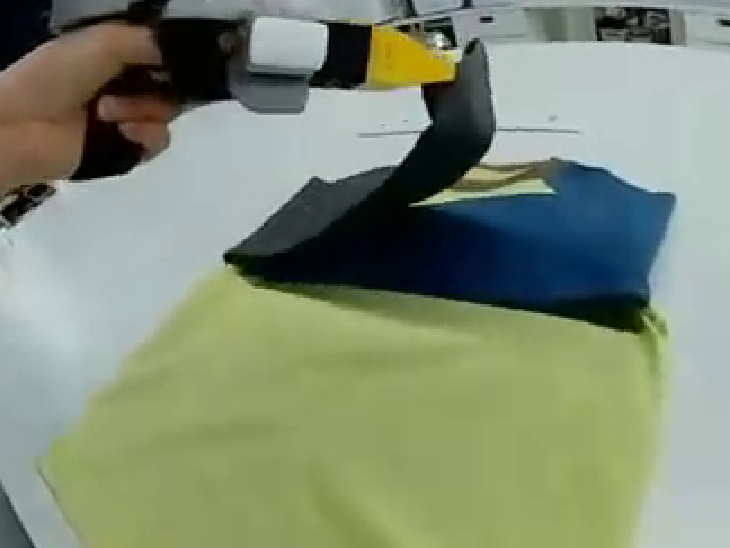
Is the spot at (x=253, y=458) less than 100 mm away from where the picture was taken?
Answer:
no
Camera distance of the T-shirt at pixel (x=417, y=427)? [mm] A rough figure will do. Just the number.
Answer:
213
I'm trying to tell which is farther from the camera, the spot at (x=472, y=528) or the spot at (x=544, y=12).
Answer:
spot at (x=544, y=12)
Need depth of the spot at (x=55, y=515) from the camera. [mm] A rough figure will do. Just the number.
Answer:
231
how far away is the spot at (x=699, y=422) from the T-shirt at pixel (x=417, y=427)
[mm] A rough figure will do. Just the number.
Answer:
132
